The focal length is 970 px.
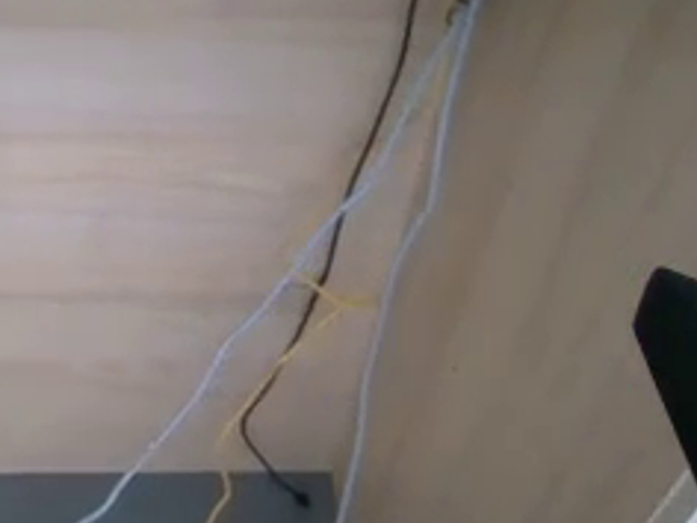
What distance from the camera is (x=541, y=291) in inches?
29.37

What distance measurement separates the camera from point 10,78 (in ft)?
2.846

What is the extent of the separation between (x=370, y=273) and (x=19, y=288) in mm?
378

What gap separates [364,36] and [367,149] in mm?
119

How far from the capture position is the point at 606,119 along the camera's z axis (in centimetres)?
67.0

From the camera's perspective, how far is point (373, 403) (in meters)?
1.126

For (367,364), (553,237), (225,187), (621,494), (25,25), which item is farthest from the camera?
(367,364)

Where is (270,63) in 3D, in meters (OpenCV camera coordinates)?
(-0.071, -0.176, 0.903)

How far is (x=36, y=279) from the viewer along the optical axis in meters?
1.024

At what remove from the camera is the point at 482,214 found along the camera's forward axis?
33.57 inches

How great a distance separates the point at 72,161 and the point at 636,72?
52.7cm

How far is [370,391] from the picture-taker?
3.745 feet

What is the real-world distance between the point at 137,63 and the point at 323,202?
0.241m

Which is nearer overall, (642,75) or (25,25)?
(642,75)

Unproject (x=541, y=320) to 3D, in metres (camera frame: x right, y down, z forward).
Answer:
(0.138, 0.045, 0.744)

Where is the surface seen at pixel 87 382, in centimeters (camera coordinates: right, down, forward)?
(-30.9, 14.5, 113.7)

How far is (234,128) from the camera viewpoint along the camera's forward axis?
37.10 inches

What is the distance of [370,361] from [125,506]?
1.216 feet

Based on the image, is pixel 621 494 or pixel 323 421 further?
pixel 323 421

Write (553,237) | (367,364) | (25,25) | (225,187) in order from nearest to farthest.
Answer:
1. (553,237)
2. (25,25)
3. (225,187)
4. (367,364)

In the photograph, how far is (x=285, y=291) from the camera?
3.532 feet

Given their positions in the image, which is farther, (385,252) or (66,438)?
(66,438)

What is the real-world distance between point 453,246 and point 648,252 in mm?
303
